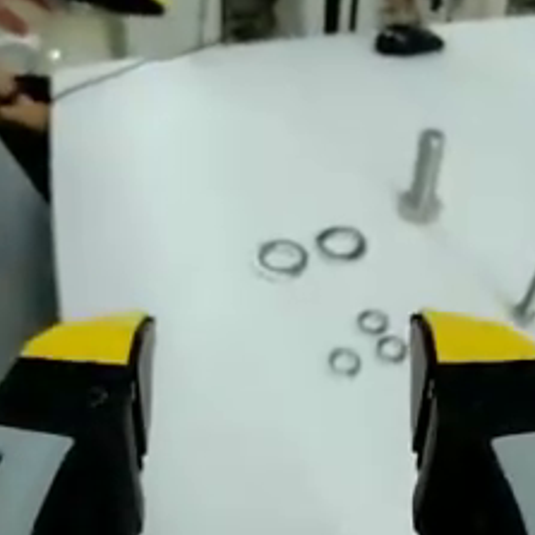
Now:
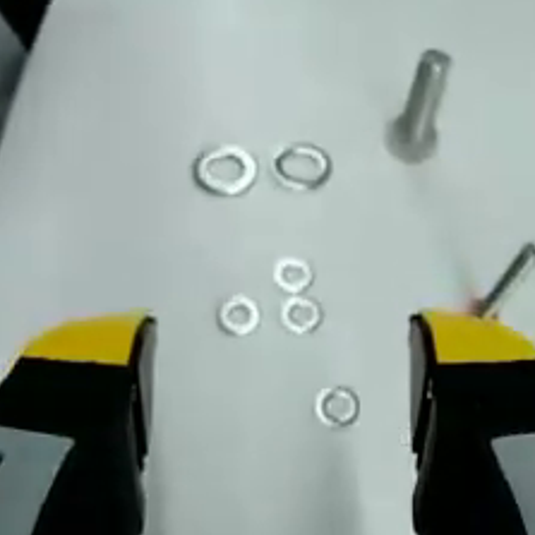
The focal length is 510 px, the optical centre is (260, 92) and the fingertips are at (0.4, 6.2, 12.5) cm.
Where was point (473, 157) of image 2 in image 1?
[472, 209]
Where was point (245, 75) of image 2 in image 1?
[263, 180]
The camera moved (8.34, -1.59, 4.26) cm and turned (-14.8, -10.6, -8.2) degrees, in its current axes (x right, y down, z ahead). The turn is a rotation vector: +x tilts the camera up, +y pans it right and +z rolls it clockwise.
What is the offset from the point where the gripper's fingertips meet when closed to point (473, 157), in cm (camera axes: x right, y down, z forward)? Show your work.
Match in image 1: (472, 209)
Lens distortion: noticeable, but triangulation still works here
With the camera's turn undone = (472, 209) rotated by (14.8, 10.6, 8.2) degrees = (572, 118)
Disparity in x = 572 - 473 = 99 px
Pixels from centre = 572 - 260 = 312 px
Depth = (focal length * move right - pixels from centre * move ahead) / disparity = (510 * 8.34 - 312 * 4.26) / 99 = (4253.4 - 1329.12) / 99 = 2924.28 / 99 = 29.5 cm
Right of the camera ~ 13.2 cm
Down from the camera ~ 4.0 cm
From the fingertips = (right, down, depth) - fingertips = (13.2, 4.0, 29.5) - (0.4, 6.2, 12.5) = (12.8, -2.2, 17.0) cm
Is that point where the fingertips would close? no
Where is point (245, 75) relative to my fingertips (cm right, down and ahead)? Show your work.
Match in image 1: (263, 180)
Lens distortion: small
With the camera's turn undone = (263, 180) rotated by (14.8, 10.6, 8.2) degrees = (355, 54)
Disparity in x = 355 - 245 = 110 px
Pixels from centre = 355 - 260 = 95 px
Depth = (focal length * move right - pixels from centre * move ahead) / disparity = (510 * 8.34 - 95 * 4.26) / 110 = (4253.4 - 404.7) / 110 = 3848.7 / 110 = 35.0 cm
Right of the camera = (x - centre x) * depth / focal length = (245 - 260) * 35.0 / 510 = -1.0 cm
Down from the camera = (y - centre y) * depth / focal length = (75 - 92) * 35.0 / 510 = -1.2 cm
From the fingertips = (right, down, depth) - fingertips = (-1.0, -1.2, 35.0) - (0.4, 6.2, 12.5) = (-1.4, -7.4, 22.5) cm
Is that point where the fingertips would close? no
